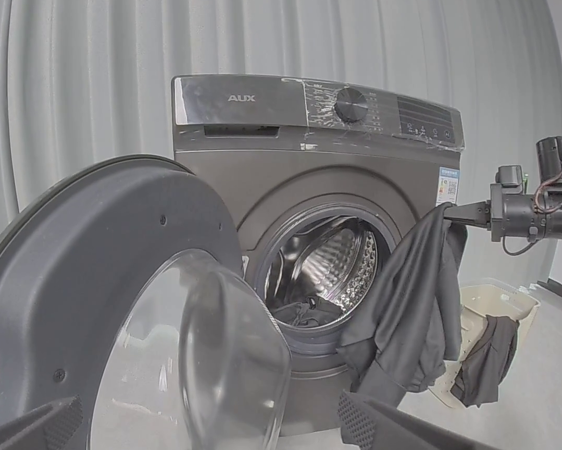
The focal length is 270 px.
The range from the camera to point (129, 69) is 0.79 m.
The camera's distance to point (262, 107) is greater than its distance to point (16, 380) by 0.36 m.
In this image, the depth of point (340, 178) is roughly 0.51 m.
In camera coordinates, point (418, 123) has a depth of 0.52 m.
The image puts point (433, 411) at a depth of 0.75 m.
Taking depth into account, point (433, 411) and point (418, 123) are 0.86 m apart.
